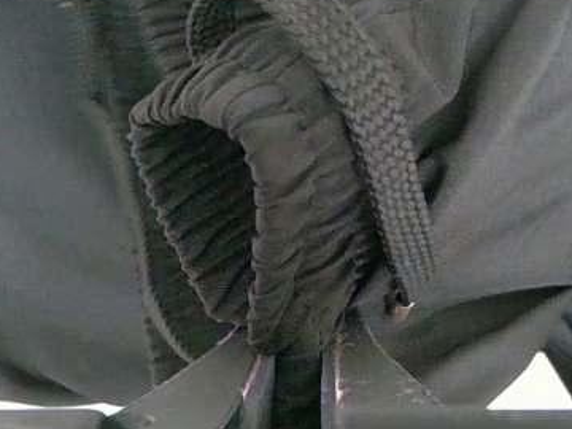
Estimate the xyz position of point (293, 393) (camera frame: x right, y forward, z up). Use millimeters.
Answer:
(1, 111, -32)

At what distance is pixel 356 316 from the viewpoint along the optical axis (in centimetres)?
12.1

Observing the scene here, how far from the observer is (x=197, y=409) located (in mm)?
79

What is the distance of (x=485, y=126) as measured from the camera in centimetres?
16.6

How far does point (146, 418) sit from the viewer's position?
7.5 centimetres

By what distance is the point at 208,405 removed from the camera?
0.081 meters

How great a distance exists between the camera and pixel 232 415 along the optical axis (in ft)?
0.252

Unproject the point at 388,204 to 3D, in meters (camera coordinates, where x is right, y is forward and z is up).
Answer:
(0.020, 0.120, 0.002)

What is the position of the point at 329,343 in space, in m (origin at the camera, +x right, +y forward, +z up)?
(0.008, 0.109, -0.023)

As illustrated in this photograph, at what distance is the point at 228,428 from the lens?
2.85 inches

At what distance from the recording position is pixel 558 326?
0.873ft

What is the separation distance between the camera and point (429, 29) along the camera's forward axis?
0.498ft
